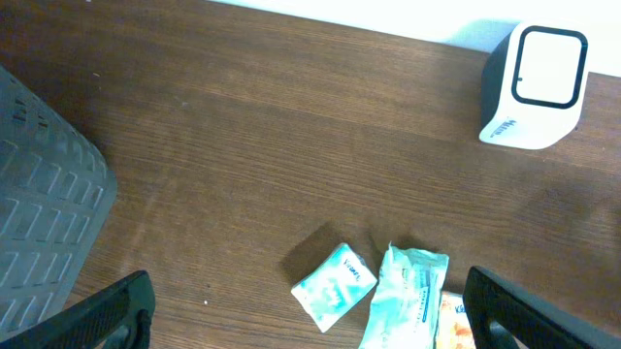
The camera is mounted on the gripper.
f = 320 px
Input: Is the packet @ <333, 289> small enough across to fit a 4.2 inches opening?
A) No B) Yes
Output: B
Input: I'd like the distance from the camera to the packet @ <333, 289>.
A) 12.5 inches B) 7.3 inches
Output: A
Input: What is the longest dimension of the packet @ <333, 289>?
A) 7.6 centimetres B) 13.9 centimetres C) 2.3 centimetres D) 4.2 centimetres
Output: A
